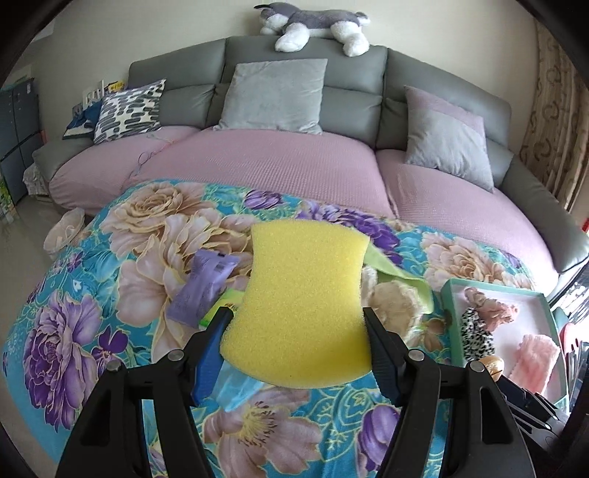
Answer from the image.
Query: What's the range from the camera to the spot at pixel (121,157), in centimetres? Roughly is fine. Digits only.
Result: 61
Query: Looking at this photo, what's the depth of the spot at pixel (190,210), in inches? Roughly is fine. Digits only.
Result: 15
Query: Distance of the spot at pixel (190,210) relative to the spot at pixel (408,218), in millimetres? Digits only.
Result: 461
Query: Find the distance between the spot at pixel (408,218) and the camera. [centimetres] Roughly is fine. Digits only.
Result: 47
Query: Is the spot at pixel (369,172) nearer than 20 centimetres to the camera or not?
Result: No
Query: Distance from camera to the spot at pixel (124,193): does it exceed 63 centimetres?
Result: No
